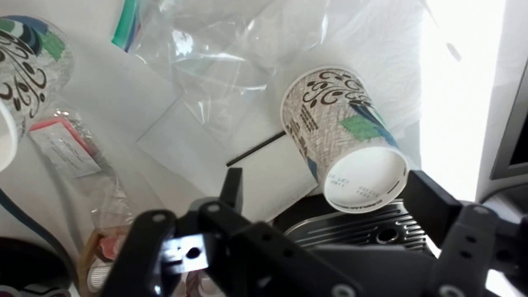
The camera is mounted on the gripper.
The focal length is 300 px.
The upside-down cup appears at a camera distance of 22.7 centimetres.
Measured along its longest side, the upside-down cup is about 13.7 centimetres.
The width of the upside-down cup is 6.6 centimetres.
